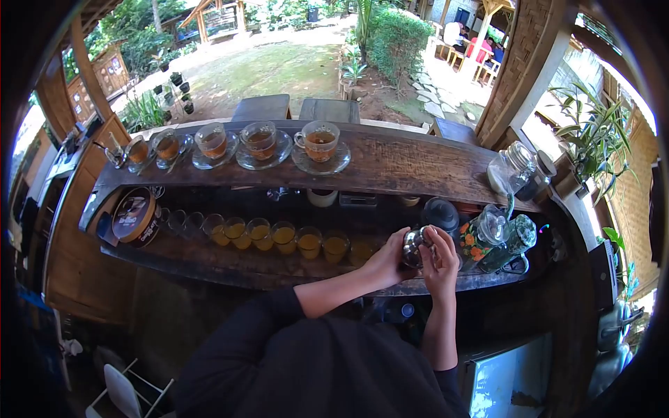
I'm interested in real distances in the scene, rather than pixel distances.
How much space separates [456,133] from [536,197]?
0.710m

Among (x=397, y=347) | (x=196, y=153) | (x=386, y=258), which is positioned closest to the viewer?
(x=397, y=347)

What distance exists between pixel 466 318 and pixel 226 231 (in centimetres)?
123.4

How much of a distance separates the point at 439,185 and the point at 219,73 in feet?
18.093

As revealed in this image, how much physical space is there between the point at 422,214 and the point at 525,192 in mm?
410

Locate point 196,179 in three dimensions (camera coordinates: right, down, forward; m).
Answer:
(-0.361, -0.090, 0.457)

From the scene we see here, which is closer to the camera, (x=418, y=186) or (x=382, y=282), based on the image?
(x=382, y=282)

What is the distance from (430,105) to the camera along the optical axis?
2.536 metres

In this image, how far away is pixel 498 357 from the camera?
1.399ft

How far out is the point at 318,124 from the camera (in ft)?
1.507

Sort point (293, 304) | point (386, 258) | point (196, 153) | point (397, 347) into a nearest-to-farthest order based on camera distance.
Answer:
point (397, 347)
point (293, 304)
point (386, 258)
point (196, 153)

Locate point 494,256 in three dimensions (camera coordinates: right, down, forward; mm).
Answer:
(455, 123, 495)

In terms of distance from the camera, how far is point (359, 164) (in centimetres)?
50.4

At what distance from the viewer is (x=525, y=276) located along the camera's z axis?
0.554 metres

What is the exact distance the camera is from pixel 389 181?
0.488 meters

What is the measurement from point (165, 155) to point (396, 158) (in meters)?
0.623

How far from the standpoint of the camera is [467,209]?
66.3 cm

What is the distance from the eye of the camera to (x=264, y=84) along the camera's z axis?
3192 millimetres

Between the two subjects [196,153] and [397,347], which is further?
[196,153]

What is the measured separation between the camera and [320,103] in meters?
1.064

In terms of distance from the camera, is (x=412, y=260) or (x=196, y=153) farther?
(x=196, y=153)

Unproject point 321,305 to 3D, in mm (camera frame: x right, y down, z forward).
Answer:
(-29, 155, 343)

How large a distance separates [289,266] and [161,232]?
43.8cm
